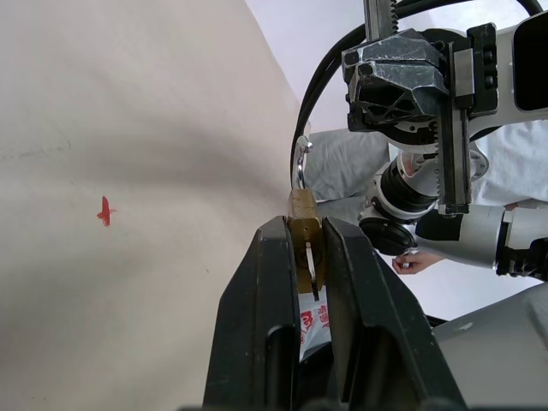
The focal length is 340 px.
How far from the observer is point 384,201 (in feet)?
1.177

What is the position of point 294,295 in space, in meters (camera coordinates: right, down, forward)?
(0.004, 0.017, 0.064)

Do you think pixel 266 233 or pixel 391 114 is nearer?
pixel 266 233

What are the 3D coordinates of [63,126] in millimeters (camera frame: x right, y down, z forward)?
(-103, -39, 164)

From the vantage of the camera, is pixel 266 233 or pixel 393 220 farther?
pixel 393 220

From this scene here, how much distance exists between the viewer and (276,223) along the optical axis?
0.093 metres

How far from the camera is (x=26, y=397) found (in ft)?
0.358

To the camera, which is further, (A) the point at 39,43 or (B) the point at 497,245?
(B) the point at 497,245

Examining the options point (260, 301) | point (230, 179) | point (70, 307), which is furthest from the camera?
point (230, 179)

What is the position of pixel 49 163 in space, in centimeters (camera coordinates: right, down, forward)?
(-10.1, -1.9, 15.0)

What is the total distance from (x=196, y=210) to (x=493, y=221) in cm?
28.7

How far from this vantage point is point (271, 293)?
0.065 metres

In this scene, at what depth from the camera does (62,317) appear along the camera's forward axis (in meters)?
0.129

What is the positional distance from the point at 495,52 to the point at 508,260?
0.251 meters

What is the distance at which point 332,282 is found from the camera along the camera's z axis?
82 millimetres

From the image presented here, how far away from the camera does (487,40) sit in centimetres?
13.1

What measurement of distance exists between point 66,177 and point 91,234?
0.094ft

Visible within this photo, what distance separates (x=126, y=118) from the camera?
20.4 centimetres

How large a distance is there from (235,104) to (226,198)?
0.137 m

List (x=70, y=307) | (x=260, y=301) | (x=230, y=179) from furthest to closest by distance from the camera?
(x=230, y=179), (x=70, y=307), (x=260, y=301)

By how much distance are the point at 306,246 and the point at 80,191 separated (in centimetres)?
11.9

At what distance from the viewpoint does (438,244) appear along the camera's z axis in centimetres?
35.7

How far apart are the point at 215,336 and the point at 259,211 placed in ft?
0.846
